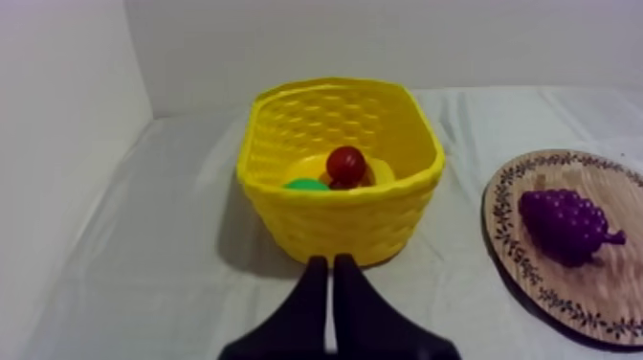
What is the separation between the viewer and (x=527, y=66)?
0.640m

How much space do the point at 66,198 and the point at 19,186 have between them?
93 millimetres

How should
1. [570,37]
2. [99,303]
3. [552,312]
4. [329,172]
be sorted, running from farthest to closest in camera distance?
1. [570,37]
2. [329,172]
3. [99,303]
4. [552,312]

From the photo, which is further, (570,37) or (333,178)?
(570,37)

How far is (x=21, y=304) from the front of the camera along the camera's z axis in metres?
0.309

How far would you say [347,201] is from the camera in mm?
298

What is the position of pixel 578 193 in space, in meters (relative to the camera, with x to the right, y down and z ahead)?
(0.332, 0.014, 0.394)

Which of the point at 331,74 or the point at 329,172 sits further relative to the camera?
the point at 331,74

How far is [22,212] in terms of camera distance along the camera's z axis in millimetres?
338

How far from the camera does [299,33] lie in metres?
0.625

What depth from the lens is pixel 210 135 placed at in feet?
2.047

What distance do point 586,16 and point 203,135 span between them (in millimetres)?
801

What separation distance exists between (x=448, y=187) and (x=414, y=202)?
0.141 m

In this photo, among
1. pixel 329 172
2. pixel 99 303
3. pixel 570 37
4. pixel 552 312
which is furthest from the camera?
pixel 570 37

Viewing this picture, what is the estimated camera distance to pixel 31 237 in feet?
1.143

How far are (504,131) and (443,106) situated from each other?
12.3cm

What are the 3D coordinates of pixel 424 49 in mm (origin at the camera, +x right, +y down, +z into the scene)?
(191, -248, 636)

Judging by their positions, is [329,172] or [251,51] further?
[251,51]

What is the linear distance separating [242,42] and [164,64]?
0.167 meters

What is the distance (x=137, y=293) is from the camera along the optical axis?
1.189 feet

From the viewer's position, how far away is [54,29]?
15.41 inches

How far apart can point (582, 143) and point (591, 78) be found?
0.951ft

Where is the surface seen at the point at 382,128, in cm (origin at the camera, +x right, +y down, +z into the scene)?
(8.0, -7.1, 47.9)
